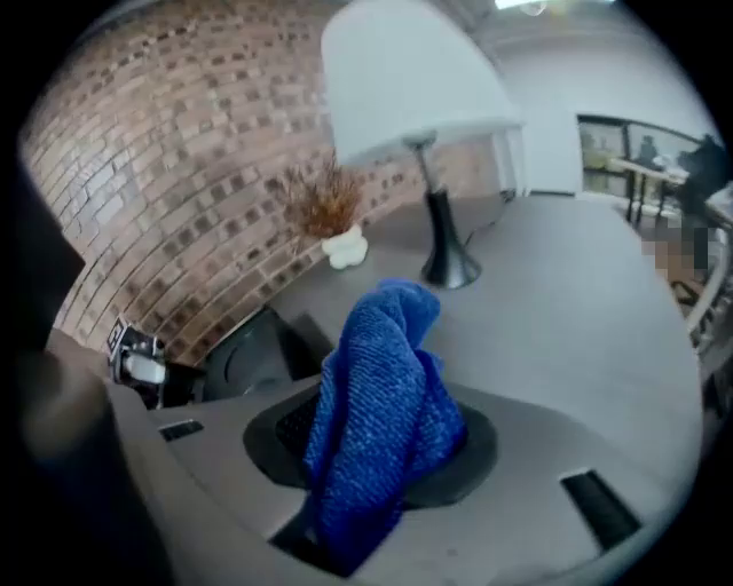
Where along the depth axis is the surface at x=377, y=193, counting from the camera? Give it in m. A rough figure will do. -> Close to 0.79 metres.
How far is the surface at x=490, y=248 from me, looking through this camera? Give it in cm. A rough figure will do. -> That's 27 centimetres.
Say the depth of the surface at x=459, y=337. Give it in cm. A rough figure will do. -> Approximately 17 centimetres.
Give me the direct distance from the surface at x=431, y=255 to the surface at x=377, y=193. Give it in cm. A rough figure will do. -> It comes to 67 centimetres.
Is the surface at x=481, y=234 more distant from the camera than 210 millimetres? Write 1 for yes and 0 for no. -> 1
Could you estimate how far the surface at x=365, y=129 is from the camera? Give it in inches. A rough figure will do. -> 5 inches.
